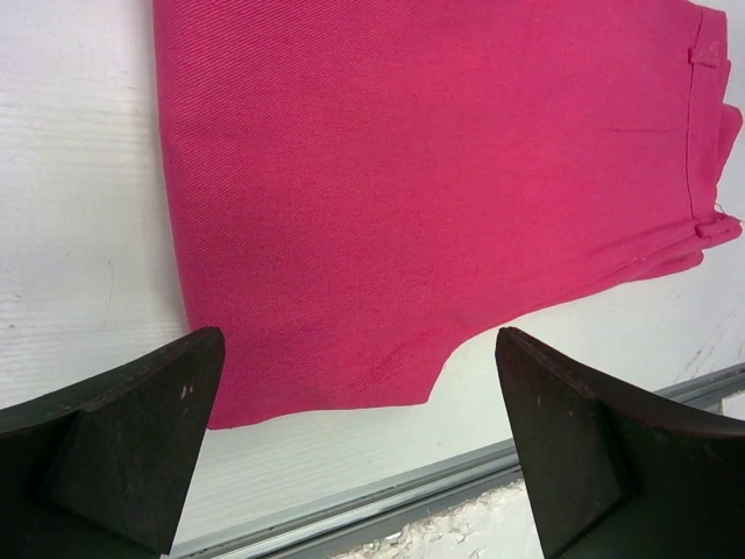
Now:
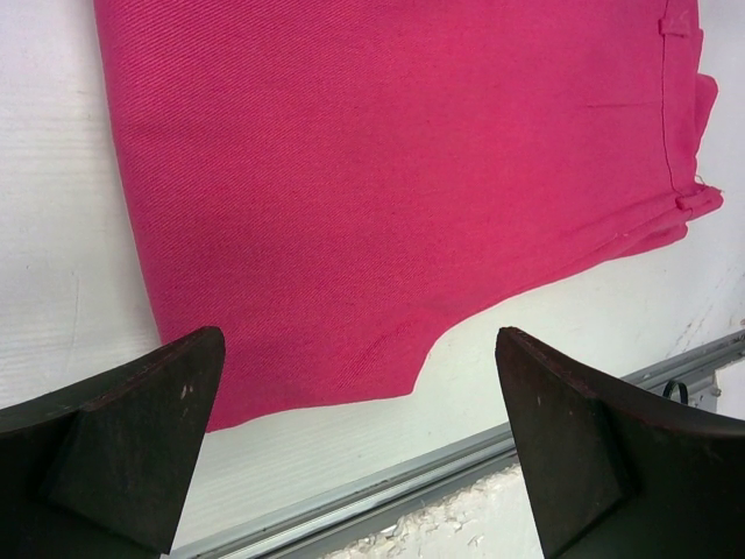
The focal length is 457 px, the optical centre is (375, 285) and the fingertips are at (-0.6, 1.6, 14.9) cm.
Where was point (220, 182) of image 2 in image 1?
[258, 183]
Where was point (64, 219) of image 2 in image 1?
[105, 210]
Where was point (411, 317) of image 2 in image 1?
[431, 327]
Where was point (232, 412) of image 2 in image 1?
[253, 410]
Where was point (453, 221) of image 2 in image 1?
[478, 235]
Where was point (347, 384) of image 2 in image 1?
[366, 389]
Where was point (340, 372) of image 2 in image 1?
[360, 376]
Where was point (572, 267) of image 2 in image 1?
[589, 287]
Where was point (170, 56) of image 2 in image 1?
[221, 59]
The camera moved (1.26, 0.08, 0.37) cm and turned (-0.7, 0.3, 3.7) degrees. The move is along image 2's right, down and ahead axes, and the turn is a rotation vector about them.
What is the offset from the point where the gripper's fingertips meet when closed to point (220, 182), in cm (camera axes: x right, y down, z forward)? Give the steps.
Match in image 1: (258, 183)
Lens distortion: small
With the camera's turn undone = (258, 183) rotated by (0.7, -0.3, -3.7) degrees = (249, 185)
Parallax in x = 249 − 220 = 29 px
Pixels from centre = 249 − 375 = -126 px
Depth = (focal length × move right − pixels from centre × move ahead) ÷ parallax = (457 × 1.26 − (-126) × 0.37) ÷ 29 = (575.82 − (-46.62)) ÷ 29 = 622.44 ÷ 29 = 21.5 cm
Right of the camera = (x − centre x) × depth ÷ focal length = (220 − 375) × 21.5 ÷ 457 = -7.3 cm
Down from the camera = (y − centre y) × depth ÷ focal length = (182 − 285) × 21.5 ÷ 457 = -4.8 cm
Offset = (right, down, depth) − fingertips = (-7.3, -4.8, 21.5) − (-0.6, 1.6, 14.9) = (-6.7, -6.4, 6.6) cm
Would closing now pinch that exact spot? no
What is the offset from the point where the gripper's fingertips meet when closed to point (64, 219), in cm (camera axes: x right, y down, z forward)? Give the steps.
Match in image 1: (105, 210)
Lens distortion: small
With the camera's turn undone = (105, 210) rotated by (0.7, -0.3, -3.7) degrees = (97, 222)
Parallax in x = 97 − 64 = 33 px
Pixels from centre = 97 − 375 = -278 px
Depth = (focal length × move right − pixels from centre × move ahead) ÷ parallax = (457 × 1.26 − (-278) × 0.37) ÷ 33 = (575.82 − (-102.86)) ÷ 33 = 678.68 ÷ 33 = 20.6 cm
Right of the camera ≈ -14.3 cm
Down from the camera ≈ -3.0 cm
Offset = (right, down, depth) − fingertips = (-14.3, -3.0, 20.6) − (-0.6, 1.6, 14.9) = (-13.7, -4.6, 5.7) cm
Would closing now pinch that exact spot? no
